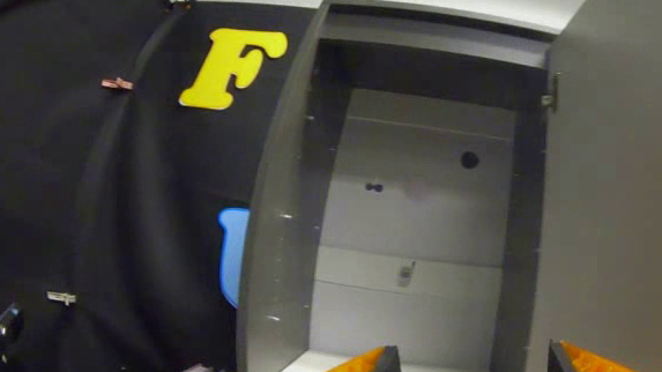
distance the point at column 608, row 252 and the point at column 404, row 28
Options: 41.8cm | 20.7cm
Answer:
41.8cm
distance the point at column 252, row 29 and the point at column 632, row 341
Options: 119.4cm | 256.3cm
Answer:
119.4cm
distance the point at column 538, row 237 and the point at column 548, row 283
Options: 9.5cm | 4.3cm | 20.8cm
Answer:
9.5cm
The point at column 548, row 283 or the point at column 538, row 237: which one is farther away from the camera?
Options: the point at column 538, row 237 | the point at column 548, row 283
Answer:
the point at column 538, row 237
